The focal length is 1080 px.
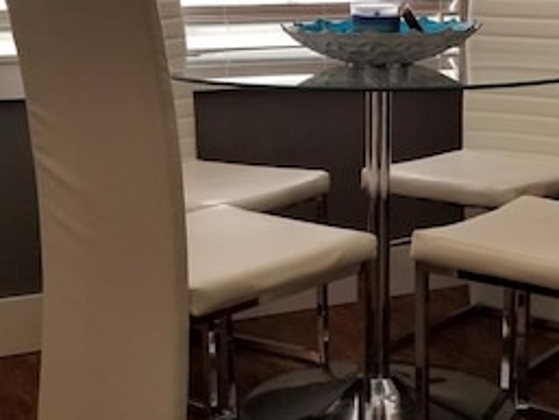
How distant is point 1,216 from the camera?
2.84 meters

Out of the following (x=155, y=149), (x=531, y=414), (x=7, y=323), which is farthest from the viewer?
(x=7, y=323)

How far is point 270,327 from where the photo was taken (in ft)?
10.0

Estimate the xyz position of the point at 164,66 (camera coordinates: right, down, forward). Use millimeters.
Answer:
(-176, -221, 1675)

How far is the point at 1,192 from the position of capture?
9.26ft

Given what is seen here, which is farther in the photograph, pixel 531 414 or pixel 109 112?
pixel 531 414

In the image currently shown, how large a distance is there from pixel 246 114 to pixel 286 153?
0.55 ft

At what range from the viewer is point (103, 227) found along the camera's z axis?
1821 millimetres

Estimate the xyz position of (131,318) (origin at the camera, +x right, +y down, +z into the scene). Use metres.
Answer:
(-0.24, 0.18, 1.81)

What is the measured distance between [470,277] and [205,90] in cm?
118

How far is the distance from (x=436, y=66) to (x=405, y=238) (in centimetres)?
111

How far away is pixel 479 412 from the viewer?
240cm

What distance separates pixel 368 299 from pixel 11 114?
3.80ft

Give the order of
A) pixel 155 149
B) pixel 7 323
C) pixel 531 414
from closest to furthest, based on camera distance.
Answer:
pixel 155 149 → pixel 531 414 → pixel 7 323

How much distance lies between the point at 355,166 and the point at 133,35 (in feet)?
5.26

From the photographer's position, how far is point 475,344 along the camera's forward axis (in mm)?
2878

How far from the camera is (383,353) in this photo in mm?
2381

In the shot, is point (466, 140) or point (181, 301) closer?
point (181, 301)

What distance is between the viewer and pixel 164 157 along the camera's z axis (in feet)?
5.57

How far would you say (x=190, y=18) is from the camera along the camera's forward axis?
3000 millimetres

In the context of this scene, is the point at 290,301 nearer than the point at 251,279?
No

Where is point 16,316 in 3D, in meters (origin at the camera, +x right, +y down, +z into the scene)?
(-0.68, 0.28, 2.88)

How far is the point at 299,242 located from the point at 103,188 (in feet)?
1.28
